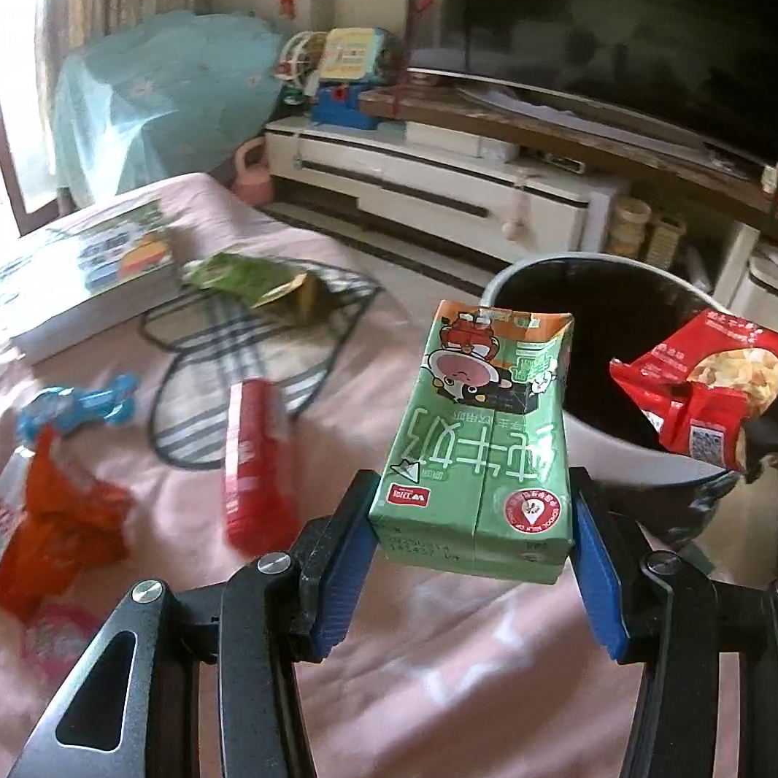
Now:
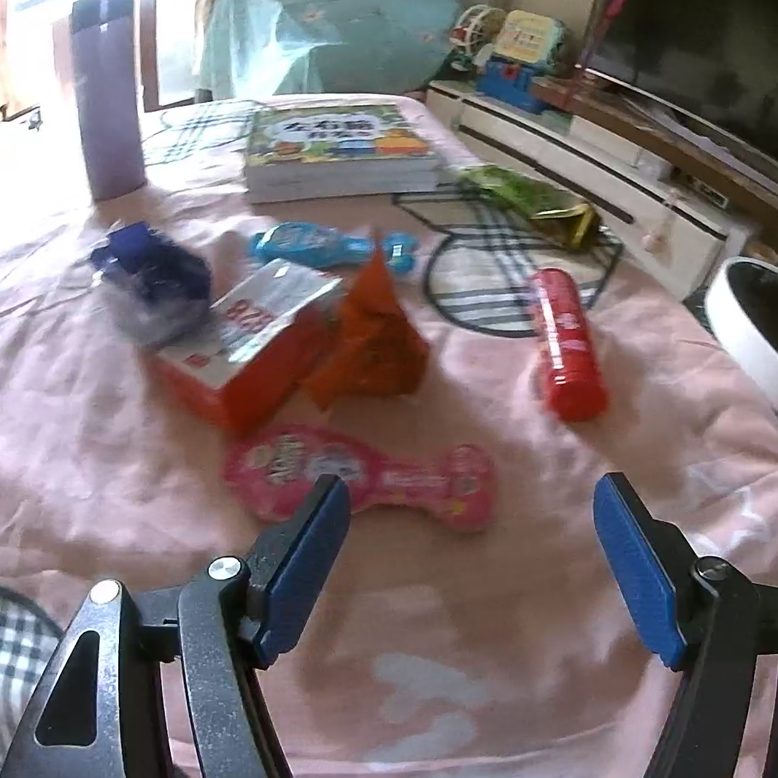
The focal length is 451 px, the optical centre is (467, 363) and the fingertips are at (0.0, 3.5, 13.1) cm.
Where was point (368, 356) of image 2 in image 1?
[71, 542]
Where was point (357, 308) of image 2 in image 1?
[30, 517]
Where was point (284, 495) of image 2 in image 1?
[49, 670]
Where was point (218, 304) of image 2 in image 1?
out of view
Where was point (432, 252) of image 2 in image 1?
[161, 380]
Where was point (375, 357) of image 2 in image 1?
[79, 540]
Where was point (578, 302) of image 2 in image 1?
[264, 417]
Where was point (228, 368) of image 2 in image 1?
out of view
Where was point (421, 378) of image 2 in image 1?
[126, 545]
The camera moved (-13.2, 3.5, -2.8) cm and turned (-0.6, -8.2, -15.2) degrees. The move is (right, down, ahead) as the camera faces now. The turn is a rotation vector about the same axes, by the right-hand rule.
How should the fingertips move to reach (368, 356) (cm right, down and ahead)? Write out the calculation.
Same point in image 1: (71, 542)
Lens distortion: too large to triangulate
Depth: about 17.3 cm
Right of the camera = (x - centre x) * depth / focal length = (368 - 467) * 17.3 / 451 = -3.8 cm
Down from the camera = (y - centre y) * depth / focal length = (356 - 363) * 17.3 / 451 = -0.3 cm
From the fingertips = (right, down, depth) - fingertips = (-3.8, -0.3, 17.3) - (0.0, 3.5, 13.1) = (-3.8, -3.8, 4.2) cm
Between the fingers? no
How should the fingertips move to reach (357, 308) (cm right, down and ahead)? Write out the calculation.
Same point in image 1: (30, 517)
Lens distortion: too large to triangulate
Depth: about 16.4 cm
Right of the camera = (x - centre x) * depth / focal length = (357 - 467) * 16.4 / 451 = -4.0 cm
Down from the camera = (y - centre y) * depth / focal length = (308 - 363) * 16.4 / 451 = -2.0 cm
From the fingertips = (right, down, depth) - fingertips = (-4.0, -2.0, 16.4) - (0.0, 3.5, 13.1) = (-4.0, -5.5, 3.3) cm
Between the fingers? no
